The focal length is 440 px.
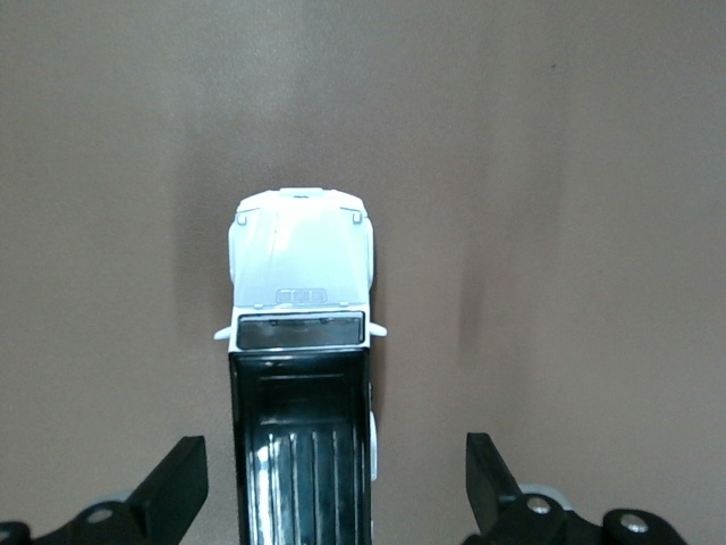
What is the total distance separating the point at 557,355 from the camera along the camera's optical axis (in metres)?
0.195

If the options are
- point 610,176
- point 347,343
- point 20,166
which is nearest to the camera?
point 347,343

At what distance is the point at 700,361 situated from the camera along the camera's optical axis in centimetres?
20.2

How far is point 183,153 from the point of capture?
169 mm

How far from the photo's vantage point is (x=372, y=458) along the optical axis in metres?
0.160

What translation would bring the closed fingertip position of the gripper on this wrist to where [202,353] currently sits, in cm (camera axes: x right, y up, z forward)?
(-5.7, 3.1, 1.5)

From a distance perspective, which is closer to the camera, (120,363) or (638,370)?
(120,363)

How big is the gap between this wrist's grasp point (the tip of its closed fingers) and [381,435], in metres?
0.032

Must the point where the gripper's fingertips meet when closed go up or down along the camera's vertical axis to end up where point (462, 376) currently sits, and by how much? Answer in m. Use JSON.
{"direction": "up", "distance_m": 0.019}

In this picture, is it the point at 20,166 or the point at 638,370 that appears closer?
the point at 20,166

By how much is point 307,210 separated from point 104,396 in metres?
0.116

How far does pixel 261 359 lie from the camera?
5.22 inches

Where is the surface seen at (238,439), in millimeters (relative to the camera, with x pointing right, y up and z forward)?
(-40, -50, 136)

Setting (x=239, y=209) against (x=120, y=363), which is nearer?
(x=239, y=209)

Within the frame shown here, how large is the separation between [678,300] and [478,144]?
0.383ft

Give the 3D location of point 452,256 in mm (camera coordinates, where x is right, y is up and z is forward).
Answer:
(36, 9, 184)

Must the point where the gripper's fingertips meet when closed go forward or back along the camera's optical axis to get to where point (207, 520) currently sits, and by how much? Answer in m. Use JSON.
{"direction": "forward", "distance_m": 0.023}

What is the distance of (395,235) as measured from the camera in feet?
0.594

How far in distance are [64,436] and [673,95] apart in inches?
11.45

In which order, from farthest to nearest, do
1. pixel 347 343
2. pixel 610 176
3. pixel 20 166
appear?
pixel 610 176
pixel 20 166
pixel 347 343

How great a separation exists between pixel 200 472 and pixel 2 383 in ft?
0.314

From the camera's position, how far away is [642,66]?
0.183m

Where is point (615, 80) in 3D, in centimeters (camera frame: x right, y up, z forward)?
(10.4, 8.3, 18.2)

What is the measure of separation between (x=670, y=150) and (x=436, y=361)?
137 mm

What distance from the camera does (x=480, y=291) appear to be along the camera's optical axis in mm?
187

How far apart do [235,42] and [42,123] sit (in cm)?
7.8

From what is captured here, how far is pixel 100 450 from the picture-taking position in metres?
0.179
